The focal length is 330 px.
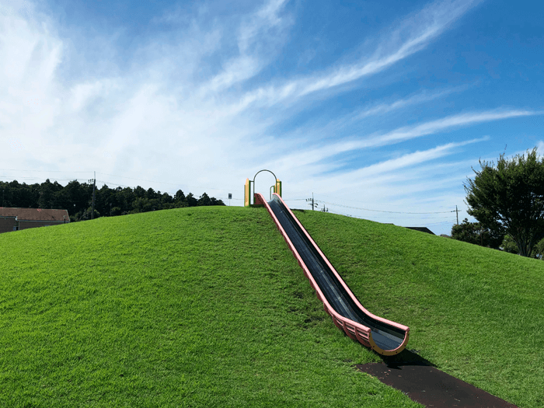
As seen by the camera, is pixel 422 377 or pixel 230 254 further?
pixel 230 254

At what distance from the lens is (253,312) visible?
9055 mm

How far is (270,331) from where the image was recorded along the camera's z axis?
27.3 feet

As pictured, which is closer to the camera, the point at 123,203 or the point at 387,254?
the point at 387,254

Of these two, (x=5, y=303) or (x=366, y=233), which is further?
(x=366, y=233)

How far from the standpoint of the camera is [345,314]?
1009 centimetres

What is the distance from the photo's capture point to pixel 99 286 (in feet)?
30.8

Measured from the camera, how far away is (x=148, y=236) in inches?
551

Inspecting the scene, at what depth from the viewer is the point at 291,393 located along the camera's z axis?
6.00 metres

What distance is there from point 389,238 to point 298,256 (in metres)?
5.99

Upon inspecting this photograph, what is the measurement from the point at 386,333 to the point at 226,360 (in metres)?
4.53

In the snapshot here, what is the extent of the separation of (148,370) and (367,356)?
4.85m

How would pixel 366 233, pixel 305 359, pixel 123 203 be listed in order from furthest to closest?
pixel 123 203 → pixel 366 233 → pixel 305 359

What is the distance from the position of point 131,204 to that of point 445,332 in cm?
7793

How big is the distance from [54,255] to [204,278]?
5.75 metres

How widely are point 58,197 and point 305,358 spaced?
8898 centimetres

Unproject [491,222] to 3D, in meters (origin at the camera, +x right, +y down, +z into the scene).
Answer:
(18.10, 1.54, 27.28)

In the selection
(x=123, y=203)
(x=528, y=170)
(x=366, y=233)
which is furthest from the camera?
(x=123, y=203)

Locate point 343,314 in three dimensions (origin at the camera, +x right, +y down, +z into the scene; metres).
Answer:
(2.16, 3.36, 10.06)

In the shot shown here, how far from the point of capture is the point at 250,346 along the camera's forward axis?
7.56 meters

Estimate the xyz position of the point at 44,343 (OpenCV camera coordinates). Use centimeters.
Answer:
(-464, 286, 675)

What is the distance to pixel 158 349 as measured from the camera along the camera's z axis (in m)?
6.90

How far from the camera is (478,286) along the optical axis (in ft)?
39.5
